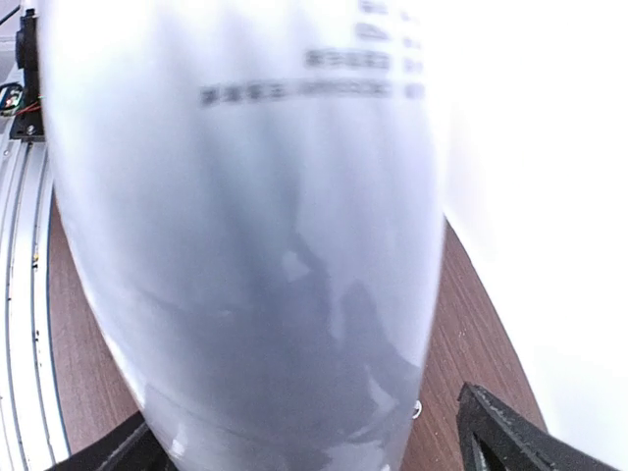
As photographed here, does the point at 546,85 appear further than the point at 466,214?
No

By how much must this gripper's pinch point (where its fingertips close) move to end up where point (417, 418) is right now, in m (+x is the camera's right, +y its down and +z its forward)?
(0.126, 0.185, 0.282)

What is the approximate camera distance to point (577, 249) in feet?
1.59

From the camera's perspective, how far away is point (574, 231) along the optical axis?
0.49 m

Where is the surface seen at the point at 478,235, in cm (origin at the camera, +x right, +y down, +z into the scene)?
(34.1, 0.5, 65.7)

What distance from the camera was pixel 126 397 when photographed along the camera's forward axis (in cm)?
24.3

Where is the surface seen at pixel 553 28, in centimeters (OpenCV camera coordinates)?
(47.1, -41.0, 46.2)

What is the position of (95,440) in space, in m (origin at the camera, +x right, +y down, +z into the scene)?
(-0.195, 0.181, 0.206)

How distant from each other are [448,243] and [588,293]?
303mm

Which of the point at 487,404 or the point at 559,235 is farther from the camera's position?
the point at 559,235

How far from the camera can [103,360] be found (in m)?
0.25

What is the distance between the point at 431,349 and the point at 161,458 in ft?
1.47

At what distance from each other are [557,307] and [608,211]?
20.6cm

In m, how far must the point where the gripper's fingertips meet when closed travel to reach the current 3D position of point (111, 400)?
0.26

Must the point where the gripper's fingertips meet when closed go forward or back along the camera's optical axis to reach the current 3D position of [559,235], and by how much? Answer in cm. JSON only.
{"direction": "forward", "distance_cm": 42.0}

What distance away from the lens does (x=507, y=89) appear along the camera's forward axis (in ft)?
1.88

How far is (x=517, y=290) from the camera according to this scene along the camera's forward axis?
584mm

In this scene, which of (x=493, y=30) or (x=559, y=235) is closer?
(x=559, y=235)

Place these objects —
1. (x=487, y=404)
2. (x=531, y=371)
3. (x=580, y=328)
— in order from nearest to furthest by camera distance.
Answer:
(x=487, y=404)
(x=580, y=328)
(x=531, y=371)

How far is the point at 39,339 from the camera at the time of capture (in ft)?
0.74

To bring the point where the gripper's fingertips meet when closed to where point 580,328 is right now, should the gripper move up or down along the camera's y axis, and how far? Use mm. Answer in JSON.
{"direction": "down", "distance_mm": 123}

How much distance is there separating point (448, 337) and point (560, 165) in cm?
38.3

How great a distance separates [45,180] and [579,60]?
87.8 cm

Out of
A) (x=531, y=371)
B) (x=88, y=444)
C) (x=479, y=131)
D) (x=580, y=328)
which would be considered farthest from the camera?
(x=479, y=131)

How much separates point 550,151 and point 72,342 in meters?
0.77

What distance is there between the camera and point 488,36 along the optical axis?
584 mm

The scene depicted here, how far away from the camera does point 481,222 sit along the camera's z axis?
2.133 feet
